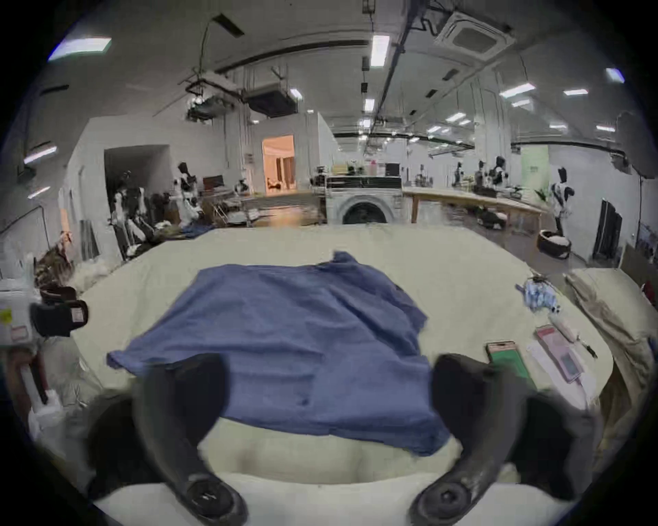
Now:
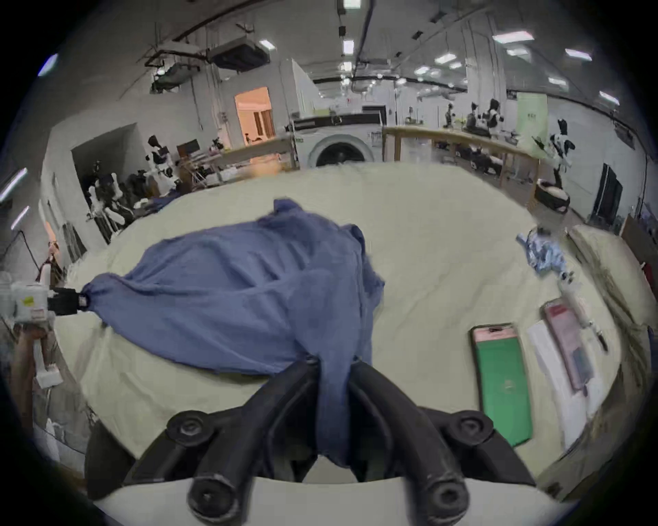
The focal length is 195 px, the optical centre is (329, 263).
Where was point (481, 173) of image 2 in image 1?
[488, 231]
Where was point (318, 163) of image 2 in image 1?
[344, 220]
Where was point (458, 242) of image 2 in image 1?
[471, 290]
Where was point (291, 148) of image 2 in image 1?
[320, 203]
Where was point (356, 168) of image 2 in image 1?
[383, 229]
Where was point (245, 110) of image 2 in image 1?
[269, 155]
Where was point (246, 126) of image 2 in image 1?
[269, 171]
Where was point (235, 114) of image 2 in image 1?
[261, 157]
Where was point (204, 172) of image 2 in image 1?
[227, 208]
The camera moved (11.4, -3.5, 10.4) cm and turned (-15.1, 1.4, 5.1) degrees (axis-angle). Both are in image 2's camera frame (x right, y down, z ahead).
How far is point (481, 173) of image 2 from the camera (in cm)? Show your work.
In image 1: (488, 231)
Lens distortion: too large to triangulate
Estimated depth ≈ 277.4 cm
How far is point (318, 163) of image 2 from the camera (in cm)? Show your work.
In image 1: (344, 220)
Lens distortion: too large to triangulate
Estimated depth ≈ 126.3 cm
